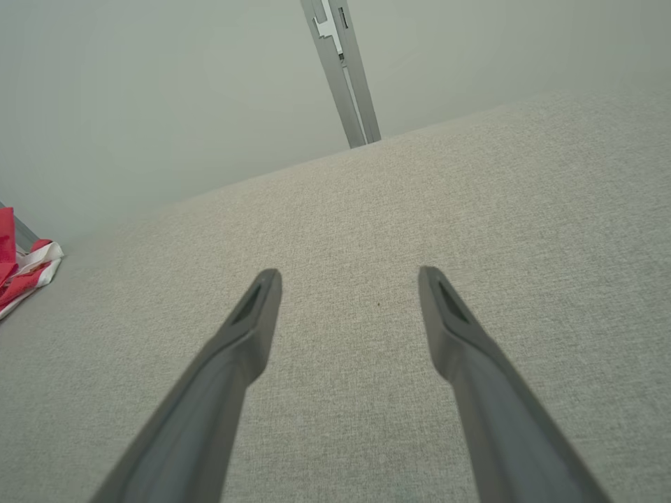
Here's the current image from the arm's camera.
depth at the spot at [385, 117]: 75.6 cm
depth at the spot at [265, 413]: 22.6 cm
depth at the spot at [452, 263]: 25.9 cm
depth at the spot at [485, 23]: 62.3 cm
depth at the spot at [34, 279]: 46.7 cm
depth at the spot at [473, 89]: 70.2 cm
